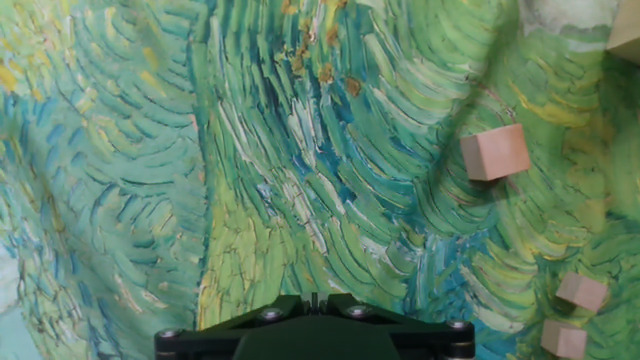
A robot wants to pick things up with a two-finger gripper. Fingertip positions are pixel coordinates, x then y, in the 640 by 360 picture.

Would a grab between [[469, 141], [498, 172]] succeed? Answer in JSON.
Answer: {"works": false, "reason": "too_narrow"}

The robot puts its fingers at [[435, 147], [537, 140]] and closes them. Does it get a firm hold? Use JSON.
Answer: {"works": true}

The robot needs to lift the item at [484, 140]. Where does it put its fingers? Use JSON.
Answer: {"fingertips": [[443, 166], [531, 136]]}

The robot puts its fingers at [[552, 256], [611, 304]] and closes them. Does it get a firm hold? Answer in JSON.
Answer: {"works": true}

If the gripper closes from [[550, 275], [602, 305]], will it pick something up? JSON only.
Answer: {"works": true}

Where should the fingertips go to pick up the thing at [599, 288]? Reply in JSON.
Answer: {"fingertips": [[543, 280], [610, 292]]}

